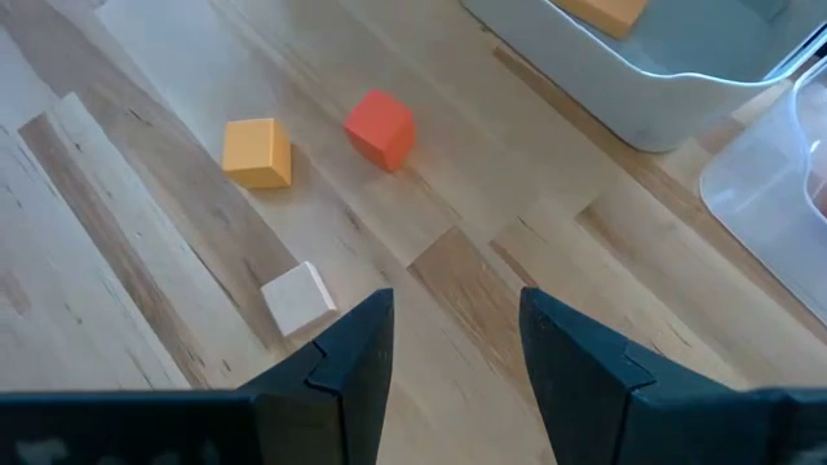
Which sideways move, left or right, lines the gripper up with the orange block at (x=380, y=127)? left
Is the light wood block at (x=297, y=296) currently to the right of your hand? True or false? false
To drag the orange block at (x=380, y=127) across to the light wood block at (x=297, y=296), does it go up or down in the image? down
